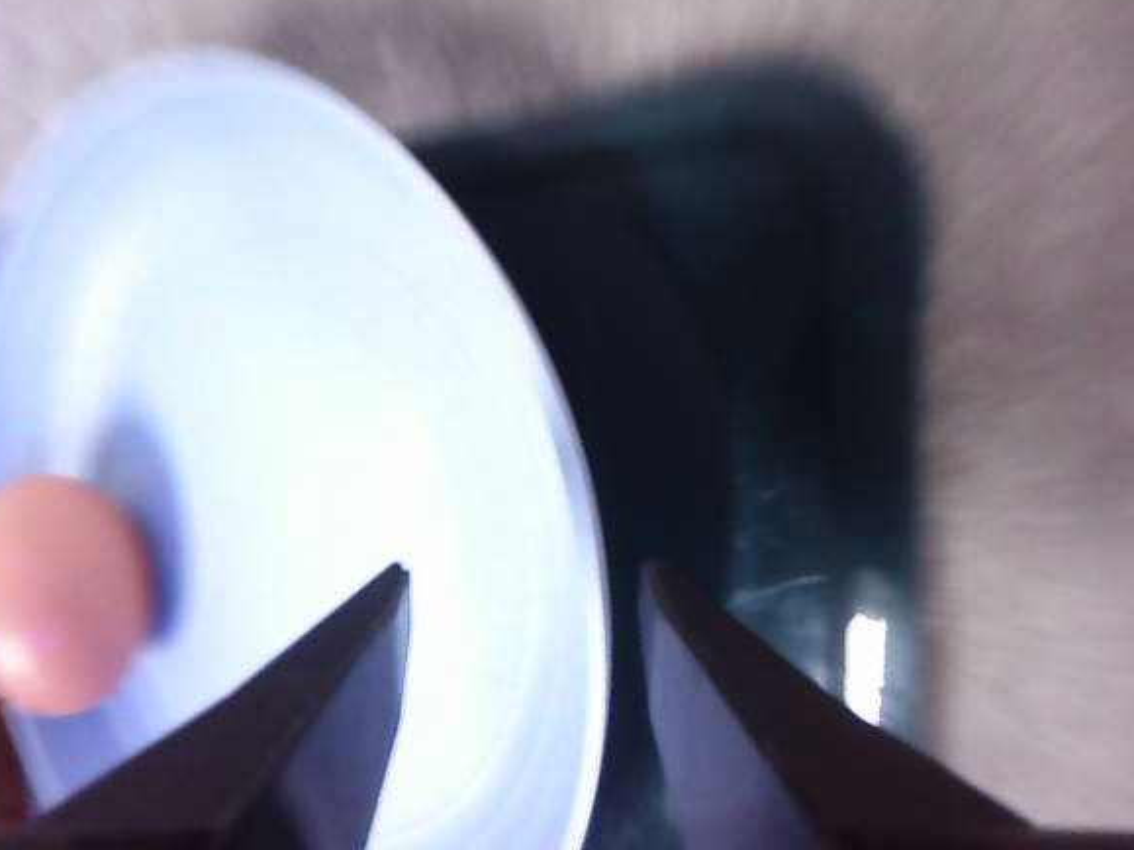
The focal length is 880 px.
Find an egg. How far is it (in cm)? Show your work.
Location: (47, 584)
Edge pixels: (47, 476), (47, 713)
Size in pixels = 713 - 476 = 237 px
True size ~ 5.7 cm
Distance = focal length * true size / size in pixels = 880 * 5.7 / 237 = 21.2 cm
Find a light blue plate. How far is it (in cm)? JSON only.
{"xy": [243, 326], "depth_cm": 19.3}
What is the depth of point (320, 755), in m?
0.082
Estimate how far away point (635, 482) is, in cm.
15.4
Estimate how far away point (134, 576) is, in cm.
22.3
